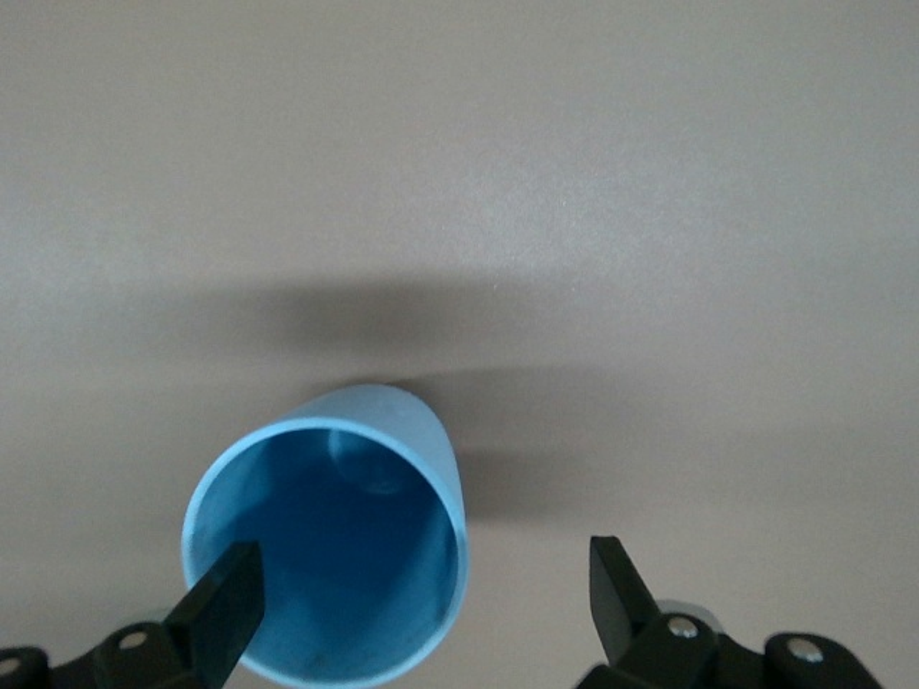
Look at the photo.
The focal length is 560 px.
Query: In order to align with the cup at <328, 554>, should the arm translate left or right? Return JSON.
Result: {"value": "left"}
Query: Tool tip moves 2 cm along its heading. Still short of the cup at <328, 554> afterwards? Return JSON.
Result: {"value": true}
